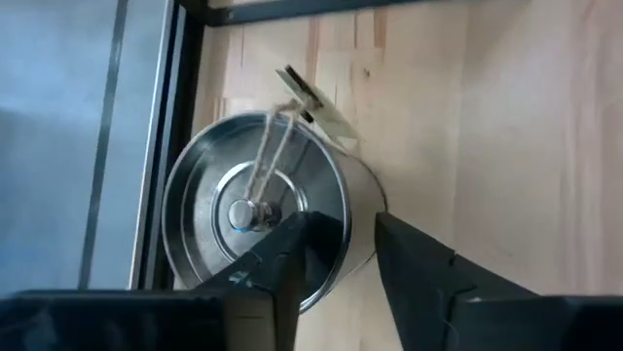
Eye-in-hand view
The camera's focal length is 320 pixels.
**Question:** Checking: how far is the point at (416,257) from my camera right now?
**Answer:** Somewhere near 2.9 inches.

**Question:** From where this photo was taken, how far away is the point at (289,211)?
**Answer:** Depth: 4.1 inches.

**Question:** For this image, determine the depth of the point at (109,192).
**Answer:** Its depth is about 11.5 inches.

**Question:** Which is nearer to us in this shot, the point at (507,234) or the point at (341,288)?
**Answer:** The point at (507,234) is closer.

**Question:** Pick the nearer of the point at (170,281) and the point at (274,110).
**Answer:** The nearer one is the point at (274,110).

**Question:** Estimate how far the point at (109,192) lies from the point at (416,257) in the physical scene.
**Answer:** roughly 12.1 inches

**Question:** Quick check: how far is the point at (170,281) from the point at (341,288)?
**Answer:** About 5.0 inches.

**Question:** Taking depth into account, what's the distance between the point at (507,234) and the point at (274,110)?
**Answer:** I'd say 5.1 inches.

